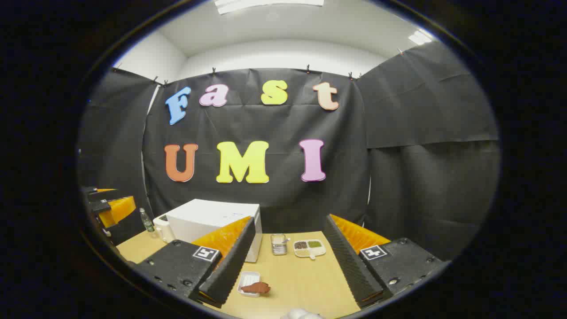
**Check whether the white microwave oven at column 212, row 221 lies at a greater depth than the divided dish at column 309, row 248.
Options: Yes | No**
No

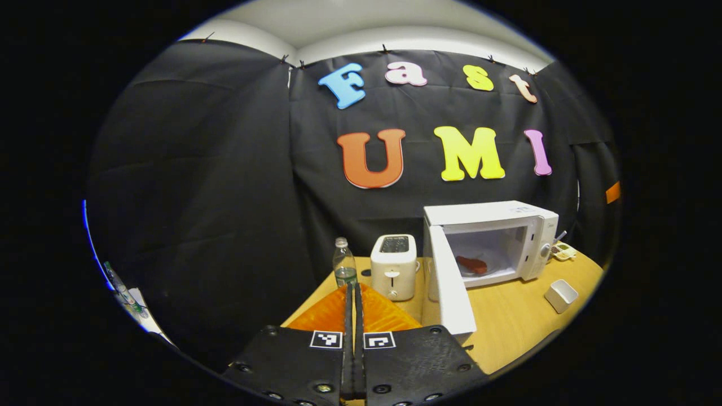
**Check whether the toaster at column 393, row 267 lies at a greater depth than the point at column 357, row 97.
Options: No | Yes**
No

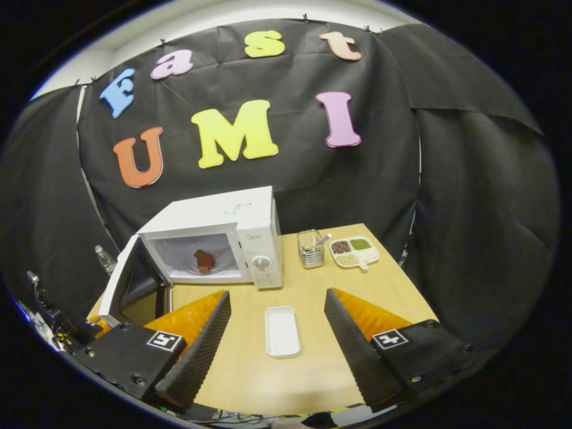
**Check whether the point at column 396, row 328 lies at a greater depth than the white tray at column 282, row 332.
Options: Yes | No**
No

